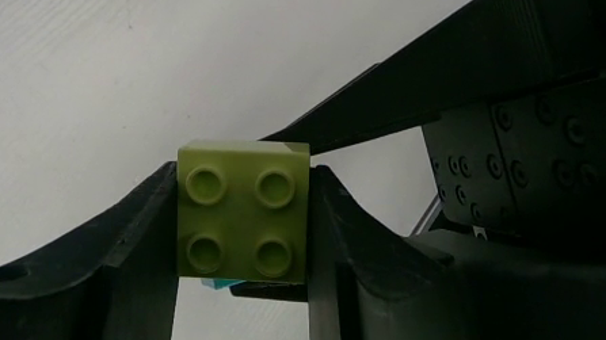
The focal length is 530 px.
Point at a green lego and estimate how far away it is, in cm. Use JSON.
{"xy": [243, 188], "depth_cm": 12.6}
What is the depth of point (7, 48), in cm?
29.6
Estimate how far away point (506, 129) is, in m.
0.137
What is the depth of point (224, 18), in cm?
36.4
